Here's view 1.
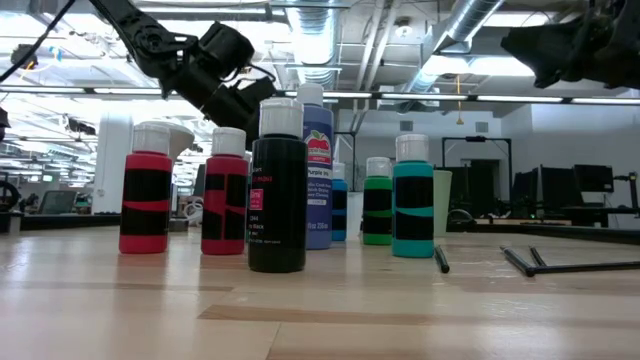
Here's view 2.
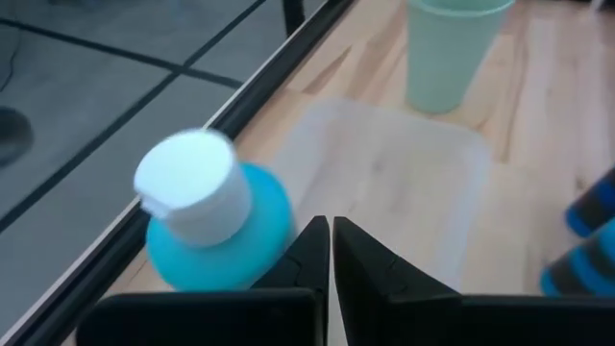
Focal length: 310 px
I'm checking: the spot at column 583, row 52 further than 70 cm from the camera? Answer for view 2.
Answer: nope
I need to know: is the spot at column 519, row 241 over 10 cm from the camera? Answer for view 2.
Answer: yep
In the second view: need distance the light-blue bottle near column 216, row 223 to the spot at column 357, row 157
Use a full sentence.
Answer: From the light-blue bottle near column 216, row 223 to the spot at column 357, row 157 it is 21.3 cm.
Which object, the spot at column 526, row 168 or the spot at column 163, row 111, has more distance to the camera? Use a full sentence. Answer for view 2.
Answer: For the spot at column 526, row 168 versus the spot at column 163, row 111, the deeper object is the spot at column 163, row 111.
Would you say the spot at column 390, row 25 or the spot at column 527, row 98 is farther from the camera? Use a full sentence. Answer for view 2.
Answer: Out of the spot at column 390, row 25 and the spot at column 527, row 98, the one further from the camera is the spot at column 390, row 25.
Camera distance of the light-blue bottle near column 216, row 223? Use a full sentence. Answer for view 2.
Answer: The estimated depth of the light-blue bottle near column 216, row 223 from the camera is 8.6 cm.
